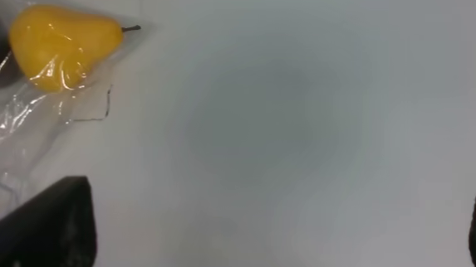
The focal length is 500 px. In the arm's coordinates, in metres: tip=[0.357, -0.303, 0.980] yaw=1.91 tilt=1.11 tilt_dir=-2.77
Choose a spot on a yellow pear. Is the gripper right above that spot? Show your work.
Yellow pear: pixel (62, 43)
Going straight down, the gripper lands: below the image
Offset right in the image ≈ -0.189 m
Offset up in the image ≈ 0.254 m
Image right, in the arm's axes = (cos(yaw), sin(yaw)) = (cos(1.91), sin(1.91)) = (-0.333, 0.943)
Image up, in the arm's axes = (-sin(yaw), cos(yaw)) = (-0.943, -0.333)
Move = offset right × image right + offset up × image up = -0.189 × (-0.333, 0.943) + 0.254 × (-0.943, -0.333) = (-0.177, -0.263) m
Target = tip + move = (0.357, -0.303) + (-0.177, -0.263) = (0.180, -0.566) m
Distance to move = √((-0.177)² + (-0.263)²) = 0.317 m
Lined up (within 0.02 m)? 0.317 ≥ 0.02, so no
